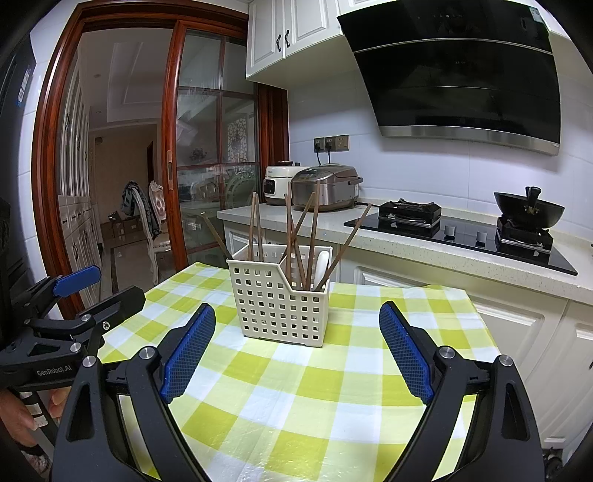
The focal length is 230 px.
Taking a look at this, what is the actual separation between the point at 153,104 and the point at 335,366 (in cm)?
528.2

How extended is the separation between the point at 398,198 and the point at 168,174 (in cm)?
124.3

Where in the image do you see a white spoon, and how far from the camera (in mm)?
[321,265], 360 mm

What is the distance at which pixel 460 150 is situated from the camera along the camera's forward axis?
31.41 inches

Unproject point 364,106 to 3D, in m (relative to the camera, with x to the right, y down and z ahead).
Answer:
(0.374, -0.777, 1.073)

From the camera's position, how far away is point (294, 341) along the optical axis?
0.35 metres

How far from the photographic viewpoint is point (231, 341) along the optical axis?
365 millimetres

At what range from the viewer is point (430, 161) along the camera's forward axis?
0.93 m

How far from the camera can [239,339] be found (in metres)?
0.37

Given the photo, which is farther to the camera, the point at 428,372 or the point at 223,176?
the point at 223,176

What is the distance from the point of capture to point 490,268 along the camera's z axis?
393 mm

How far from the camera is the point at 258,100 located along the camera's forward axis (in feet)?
4.57

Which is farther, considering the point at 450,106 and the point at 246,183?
the point at 246,183

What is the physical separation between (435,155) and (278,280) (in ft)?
3.35

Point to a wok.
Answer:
[528,211]

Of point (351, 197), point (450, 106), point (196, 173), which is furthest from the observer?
point (196, 173)

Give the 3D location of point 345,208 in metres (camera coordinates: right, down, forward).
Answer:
(0.234, -0.181, 1.104)

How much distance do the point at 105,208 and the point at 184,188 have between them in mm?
4395

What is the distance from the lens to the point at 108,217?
3.76 m

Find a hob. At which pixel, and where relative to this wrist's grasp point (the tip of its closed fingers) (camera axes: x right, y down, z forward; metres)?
[463, 237], offset (0.496, -0.059, 0.427)
